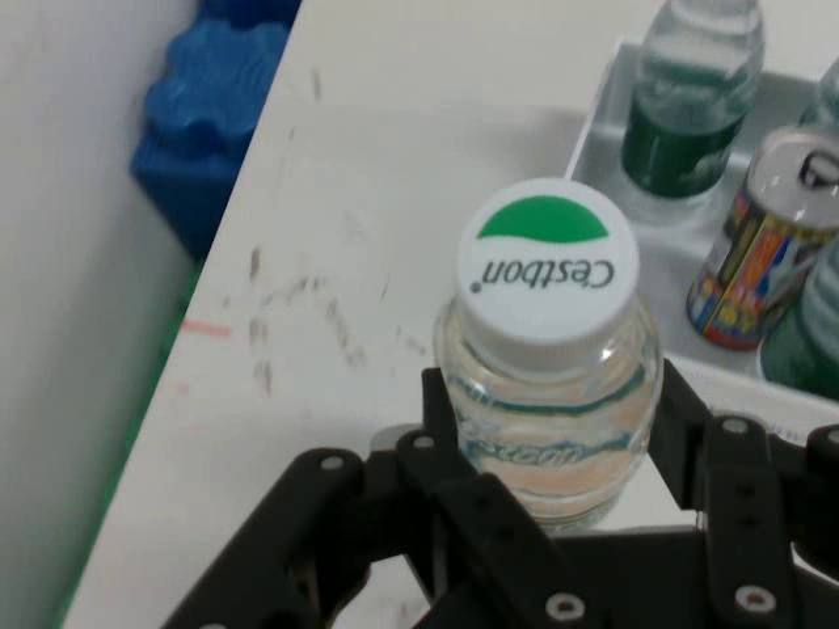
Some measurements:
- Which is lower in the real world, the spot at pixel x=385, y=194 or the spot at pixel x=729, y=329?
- The spot at pixel x=385, y=194
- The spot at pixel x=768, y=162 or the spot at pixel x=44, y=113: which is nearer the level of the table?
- The spot at pixel x=44, y=113
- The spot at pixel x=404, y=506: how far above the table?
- 0.292m
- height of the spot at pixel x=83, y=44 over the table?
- 0.019m
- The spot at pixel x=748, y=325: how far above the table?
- 0.044m
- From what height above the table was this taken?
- 0.433m
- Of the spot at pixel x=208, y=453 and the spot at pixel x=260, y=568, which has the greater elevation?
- The spot at pixel x=260, y=568
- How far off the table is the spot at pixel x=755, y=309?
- 0.063m
